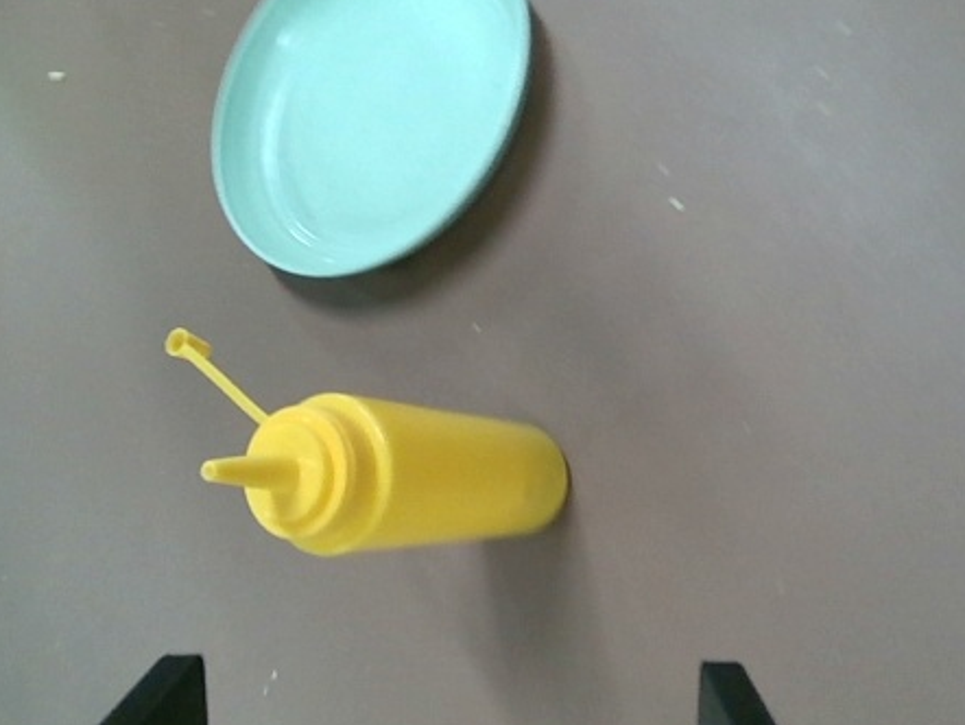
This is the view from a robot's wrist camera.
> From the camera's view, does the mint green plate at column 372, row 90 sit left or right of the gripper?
Left.
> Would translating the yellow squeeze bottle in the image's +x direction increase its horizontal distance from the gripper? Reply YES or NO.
NO.
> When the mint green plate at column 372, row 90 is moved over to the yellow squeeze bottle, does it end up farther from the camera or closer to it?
Closer.
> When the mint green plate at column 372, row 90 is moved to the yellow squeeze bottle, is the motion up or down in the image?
Down.
